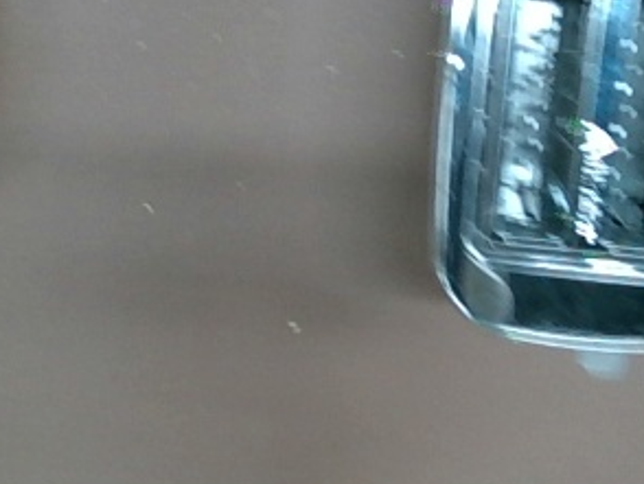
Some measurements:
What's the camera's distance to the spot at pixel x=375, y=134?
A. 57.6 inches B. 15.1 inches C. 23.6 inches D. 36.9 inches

C. 23.6 inches

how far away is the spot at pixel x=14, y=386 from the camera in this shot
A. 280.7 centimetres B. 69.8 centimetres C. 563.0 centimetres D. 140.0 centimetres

B. 69.8 centimetres

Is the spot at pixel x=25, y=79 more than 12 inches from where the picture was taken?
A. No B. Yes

B. Yes

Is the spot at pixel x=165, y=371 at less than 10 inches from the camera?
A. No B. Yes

A. No

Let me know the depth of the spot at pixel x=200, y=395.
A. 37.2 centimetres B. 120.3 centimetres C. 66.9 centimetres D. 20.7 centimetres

C. 66.9 centimetres

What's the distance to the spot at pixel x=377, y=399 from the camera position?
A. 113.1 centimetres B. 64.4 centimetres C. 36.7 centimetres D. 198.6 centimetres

B. 64.4 centimetres

